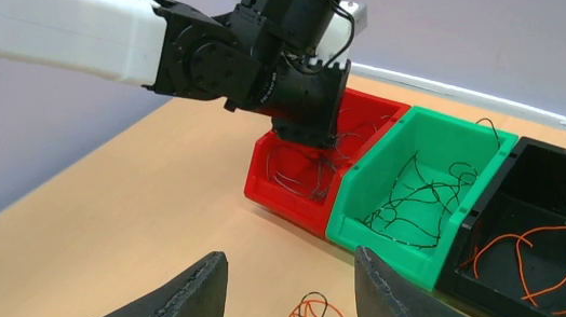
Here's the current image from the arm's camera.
Q: For the green bin located at column 382, row 175, what's the left/right correction for the gripper (centimeters)?
A: right: 9.3cm
Q: To grab the black bin located at column 562, row 153, do I steer left or right?
A: right
Q: how far ahead of the gripper tips is the green bin located at column 382, row 175 along its axis
Give it in centimeters.
A: 24.9cm
Q: How far should I advance the hand so its fingertips are level with the black bin located at column 562, row 153 (centimeters)?
A: 21.1cm
